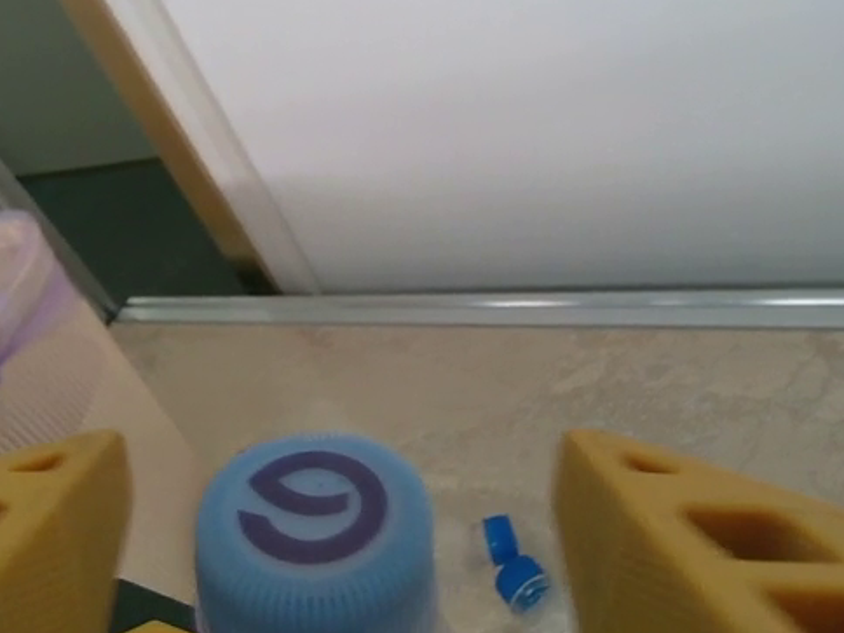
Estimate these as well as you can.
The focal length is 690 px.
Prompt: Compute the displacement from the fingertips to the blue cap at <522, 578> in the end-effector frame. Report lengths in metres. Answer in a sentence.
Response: Relative to the gripper's fingertips, the blue cap at <522, 578> is positioned 0.114 meters to the right, 0.328 meters down and 0.216 meters forward.

